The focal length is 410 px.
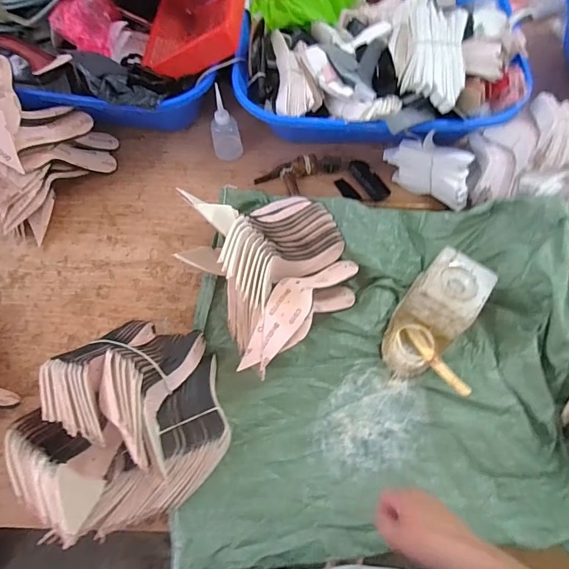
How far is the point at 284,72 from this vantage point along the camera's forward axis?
2.542 feet

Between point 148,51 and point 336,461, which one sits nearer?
point 336,461

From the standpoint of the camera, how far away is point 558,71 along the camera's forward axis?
3.445 ft

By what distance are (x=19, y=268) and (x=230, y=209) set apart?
1.489ft

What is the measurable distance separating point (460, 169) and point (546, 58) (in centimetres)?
59.2

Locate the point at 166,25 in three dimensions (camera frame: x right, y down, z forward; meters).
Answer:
(-0.258, -0.567, 0.857)

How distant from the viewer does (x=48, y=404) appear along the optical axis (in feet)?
1.86

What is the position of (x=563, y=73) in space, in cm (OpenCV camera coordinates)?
(74.0, -56.3, 104.3)

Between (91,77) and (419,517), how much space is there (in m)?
0.83

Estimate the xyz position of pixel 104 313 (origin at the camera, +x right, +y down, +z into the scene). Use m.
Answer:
(-0.347, 0.052, 0.789)

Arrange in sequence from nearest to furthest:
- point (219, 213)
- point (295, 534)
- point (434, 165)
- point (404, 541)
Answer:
1. point (404, 541)
2. point (295, 534)
3. point (219, 213)
4. point (434, 165)

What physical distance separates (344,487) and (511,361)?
1.130ft

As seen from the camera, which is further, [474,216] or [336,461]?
[474,216]

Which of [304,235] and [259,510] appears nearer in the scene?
[259,510]

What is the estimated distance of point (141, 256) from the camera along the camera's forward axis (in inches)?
33.03

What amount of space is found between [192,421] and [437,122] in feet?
2.24

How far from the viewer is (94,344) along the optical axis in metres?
0.66

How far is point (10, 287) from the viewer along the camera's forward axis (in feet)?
2.65

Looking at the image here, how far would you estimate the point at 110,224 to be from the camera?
862mm

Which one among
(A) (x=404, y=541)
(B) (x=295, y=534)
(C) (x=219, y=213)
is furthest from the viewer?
(C) (x=219, y=213)

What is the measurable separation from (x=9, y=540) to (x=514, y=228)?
1577 mm

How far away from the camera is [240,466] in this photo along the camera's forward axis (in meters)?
0.69

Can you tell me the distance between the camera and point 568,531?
0.60m
